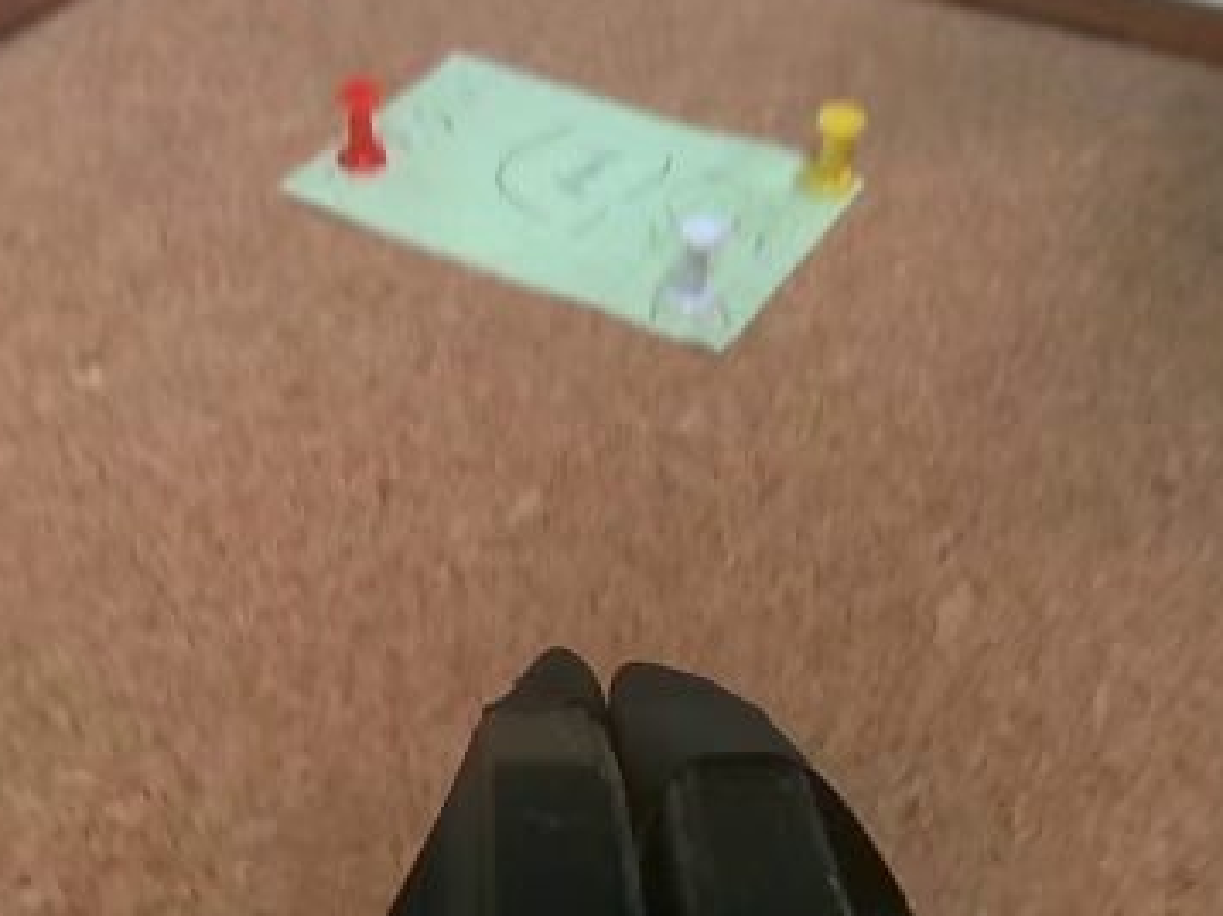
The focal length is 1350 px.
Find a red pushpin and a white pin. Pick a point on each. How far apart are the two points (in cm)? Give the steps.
Red pushpin: pixel (363, 152), depth ≈ 20.6 cm
White pin: pixel (688, 288), depth ≈ 18.3 cm
Offset in the image plane ≈ 5.4 cm
Depth offset = 20.6 − 18.3 = 2.3 cm
Distance = √(offset in the image plane² + depth offset²) = √(5.4² + 2.3²) = 5.9 cm
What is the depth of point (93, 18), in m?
0.242
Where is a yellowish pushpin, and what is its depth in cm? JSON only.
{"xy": [842, 117], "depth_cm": 20.1}
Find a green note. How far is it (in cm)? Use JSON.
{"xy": [551, 186], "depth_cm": 20.2}
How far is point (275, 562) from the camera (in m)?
0.151
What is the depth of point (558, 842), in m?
0.070
